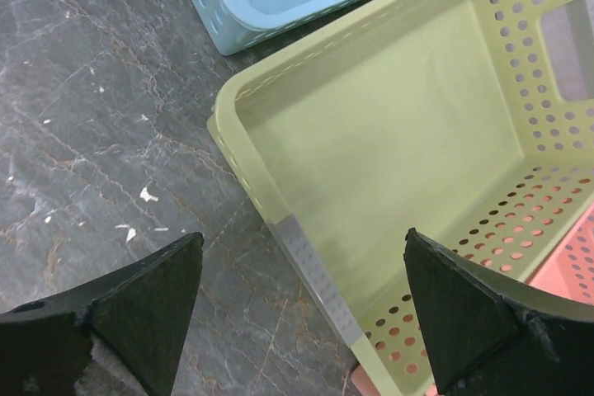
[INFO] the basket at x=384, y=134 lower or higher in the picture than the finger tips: Higher.
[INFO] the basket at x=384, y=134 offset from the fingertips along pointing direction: 14.1 centimeters.
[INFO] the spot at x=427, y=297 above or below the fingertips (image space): Below.
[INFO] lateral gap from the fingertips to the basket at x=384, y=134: Right by 6.4 centimeters.
